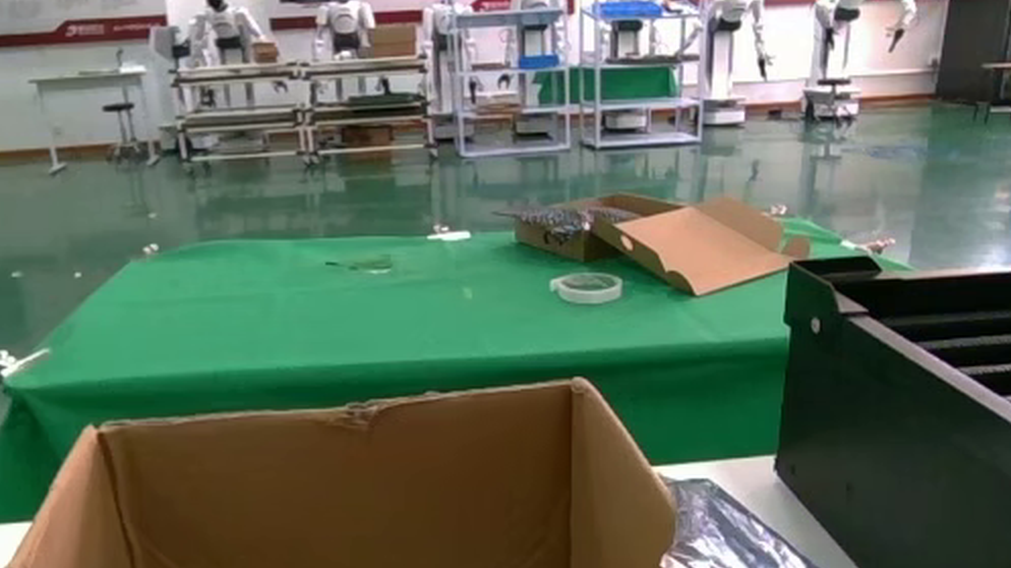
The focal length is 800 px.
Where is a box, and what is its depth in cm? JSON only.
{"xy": [704, 247], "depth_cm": 115.0}
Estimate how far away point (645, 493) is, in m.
0.313
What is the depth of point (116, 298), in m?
1.150
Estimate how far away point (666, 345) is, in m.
0.901
